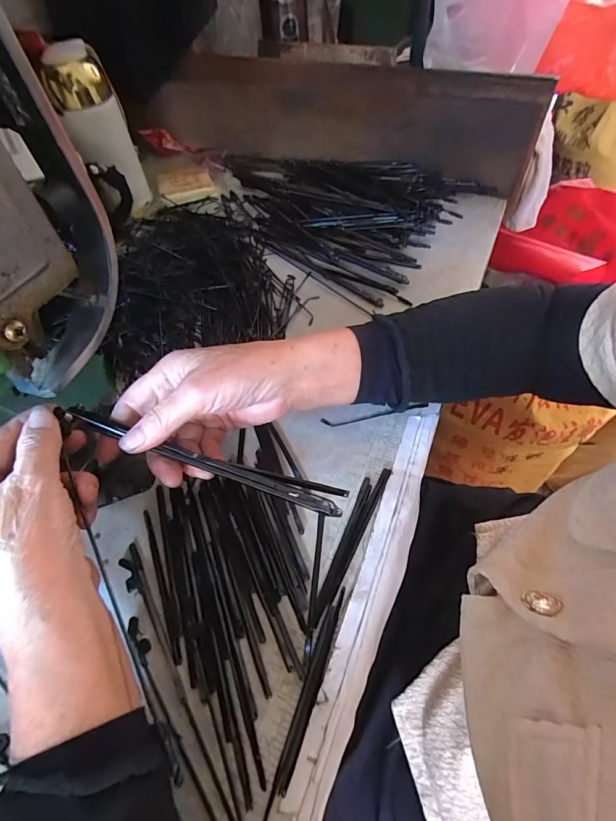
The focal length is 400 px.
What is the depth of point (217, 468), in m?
0.244
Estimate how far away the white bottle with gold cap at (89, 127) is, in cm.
45.2
